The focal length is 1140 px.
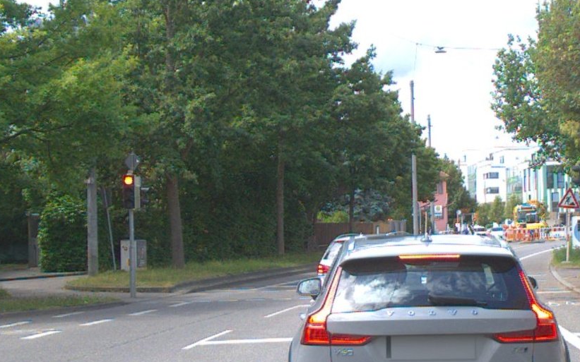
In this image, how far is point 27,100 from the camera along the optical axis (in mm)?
25850

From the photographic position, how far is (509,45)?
42361 millimetres

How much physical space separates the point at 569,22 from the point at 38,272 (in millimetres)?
27199

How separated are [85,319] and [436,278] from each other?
56.1 feet

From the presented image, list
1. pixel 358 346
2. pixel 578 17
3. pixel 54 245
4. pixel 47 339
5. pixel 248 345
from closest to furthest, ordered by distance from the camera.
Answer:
pixel 358 346
pixel 248 345
pixel 47 339
pixel 578 17
pixel 54 245

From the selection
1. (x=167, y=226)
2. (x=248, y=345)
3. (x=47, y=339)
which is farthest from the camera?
(x=167, y=226)

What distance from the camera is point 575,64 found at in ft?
81.2

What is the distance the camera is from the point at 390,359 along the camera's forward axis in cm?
679

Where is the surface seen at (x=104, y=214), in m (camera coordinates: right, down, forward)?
(-7.35, 1.27, 45.87)

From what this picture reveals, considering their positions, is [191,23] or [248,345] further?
[191,23]

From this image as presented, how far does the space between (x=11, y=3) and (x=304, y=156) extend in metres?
25.1

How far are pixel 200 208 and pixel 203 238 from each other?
2.25m

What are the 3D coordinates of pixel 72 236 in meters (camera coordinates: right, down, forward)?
(-8.55, 2.10, 45.58)

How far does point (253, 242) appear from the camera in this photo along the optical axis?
57.4 m

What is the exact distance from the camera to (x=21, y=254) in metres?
55.9

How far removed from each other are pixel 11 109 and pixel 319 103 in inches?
911

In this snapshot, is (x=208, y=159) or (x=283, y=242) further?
(x=283, y=242)

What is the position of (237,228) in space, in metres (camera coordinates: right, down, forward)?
(-2.53, 2.21, 55.94)

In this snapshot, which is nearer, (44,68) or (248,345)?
(248,345)

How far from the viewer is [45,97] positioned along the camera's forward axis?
83.7 ft

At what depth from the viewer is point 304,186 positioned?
2199 inches

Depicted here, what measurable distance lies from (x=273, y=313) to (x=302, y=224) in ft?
133

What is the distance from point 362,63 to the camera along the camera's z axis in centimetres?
5222
